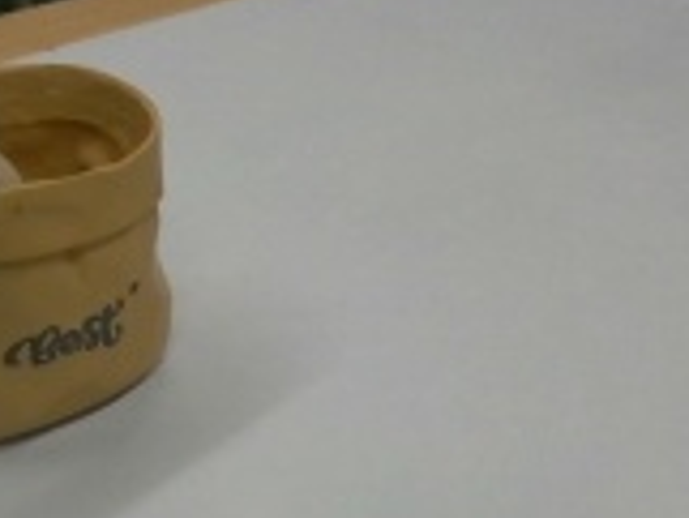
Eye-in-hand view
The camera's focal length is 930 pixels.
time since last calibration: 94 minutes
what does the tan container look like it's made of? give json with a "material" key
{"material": "probably ceramic or clay"}
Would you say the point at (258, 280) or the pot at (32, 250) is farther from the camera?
The farther one is the point at (258, 280).
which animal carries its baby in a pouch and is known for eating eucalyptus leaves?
the koala
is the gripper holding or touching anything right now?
nothing that can be seen
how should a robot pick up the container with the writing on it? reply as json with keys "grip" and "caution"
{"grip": "grasp the rim or the sides gently and keep it upright", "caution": "don't squeeze hard or tip it, there may be something inside"}
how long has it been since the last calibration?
it's been 94 minutes since the last calibration.
